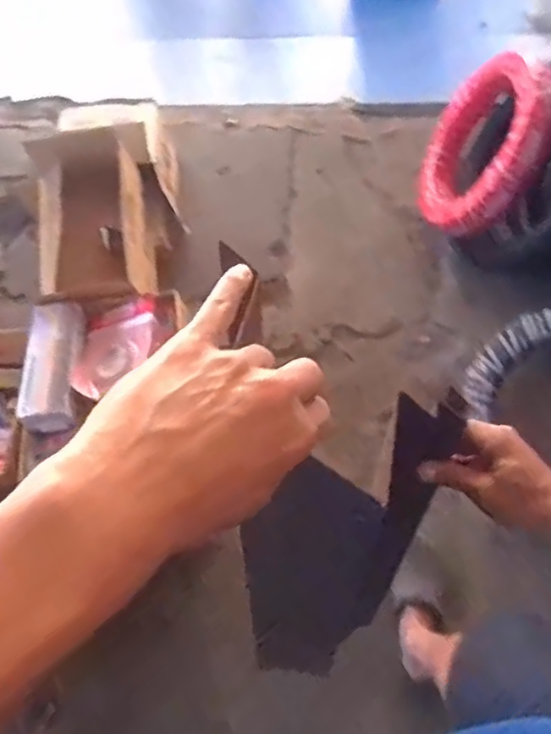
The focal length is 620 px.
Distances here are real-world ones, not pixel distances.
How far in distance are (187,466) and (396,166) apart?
6.049 feet

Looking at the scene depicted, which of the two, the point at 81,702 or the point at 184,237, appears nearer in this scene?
the point at 81,702

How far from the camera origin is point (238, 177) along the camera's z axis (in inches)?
77.14

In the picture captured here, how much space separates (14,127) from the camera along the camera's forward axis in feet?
6.837

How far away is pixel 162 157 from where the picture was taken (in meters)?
1.816

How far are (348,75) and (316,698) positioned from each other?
1921mm

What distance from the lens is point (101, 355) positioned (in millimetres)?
1474

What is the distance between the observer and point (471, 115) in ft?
5.496

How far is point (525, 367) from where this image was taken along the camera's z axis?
1.462 m

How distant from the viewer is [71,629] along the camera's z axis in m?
0.224

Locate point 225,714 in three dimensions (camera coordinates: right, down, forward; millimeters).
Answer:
(-96, 715, 1448)

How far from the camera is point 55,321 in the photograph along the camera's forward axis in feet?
4.888

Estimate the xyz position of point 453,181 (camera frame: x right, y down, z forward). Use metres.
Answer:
(0.531, -0.554, 1.758)

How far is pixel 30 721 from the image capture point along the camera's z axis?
4.980 ft

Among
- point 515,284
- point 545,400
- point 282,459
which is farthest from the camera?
point 515,284

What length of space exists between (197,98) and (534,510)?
103.92 inches

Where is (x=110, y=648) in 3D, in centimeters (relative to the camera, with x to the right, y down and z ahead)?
(-35.6, 60.7, 153.2)

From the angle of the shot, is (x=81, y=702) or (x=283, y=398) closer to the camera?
(x=283, y=398)

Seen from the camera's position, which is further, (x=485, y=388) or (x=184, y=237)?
(x=184, y=237)

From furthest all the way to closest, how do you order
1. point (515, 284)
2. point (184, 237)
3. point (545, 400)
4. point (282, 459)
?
point (184, 237) → point (515, 284) → point (545, 400) → point (282, 459)

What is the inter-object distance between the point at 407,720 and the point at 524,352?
794 millimetres

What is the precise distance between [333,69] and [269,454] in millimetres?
2205

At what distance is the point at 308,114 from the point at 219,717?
1.680 meters
